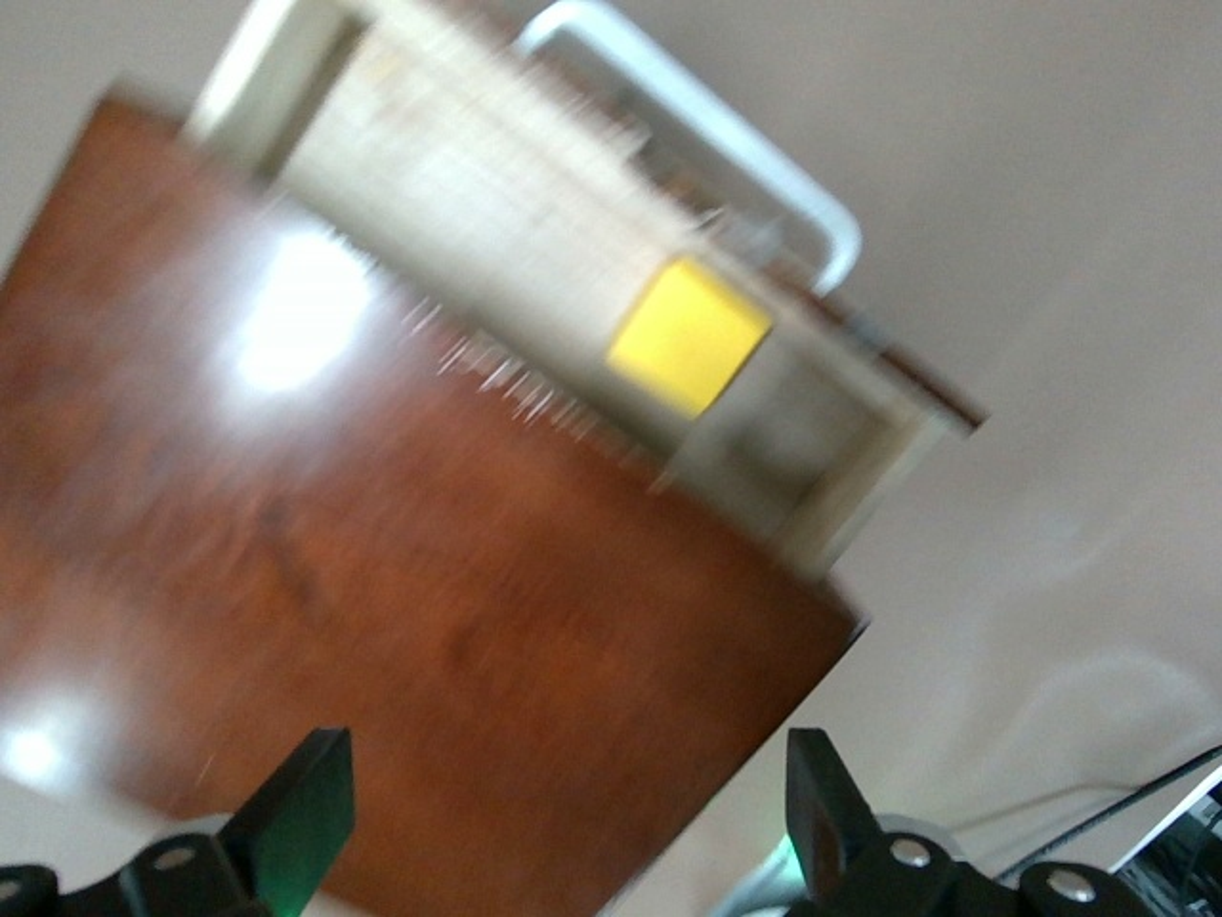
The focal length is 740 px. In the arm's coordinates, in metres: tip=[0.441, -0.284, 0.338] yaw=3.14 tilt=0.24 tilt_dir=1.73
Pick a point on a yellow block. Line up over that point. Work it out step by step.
Yellow block: at (694, 329)
Spot straight below the gripper: (576, 510)
Offset right in the picture ≈ 0.053 m
Offset up in the picture ≈ 0.063 m
Picture right, in the arm's axes = (cos(yaw), sin(yaw)) = (cos(3.14), sin(3.14)) = (-1.000, 0.002)
Picture up, in the arm's axes = (-sin(yaw), cos(yaw)) = (-0.002, -1.000)
Move = offset right * picture right + offset up * picture up = 0.053 * (-1.000, 0.002) + 0.063 * (-0.002, -1.000) = (-0.053, -0.063) m
Goal = tip + move = (0.441, -0.284) + (-0.053, -0.063) = (0.388, -0.347) m
Length of the move = sqrt((-0.053)^2 + (-0.063)^2) = 0.082 m
Lined up before the move (within 0.02 m)? 0.082 >= 0.02, so no
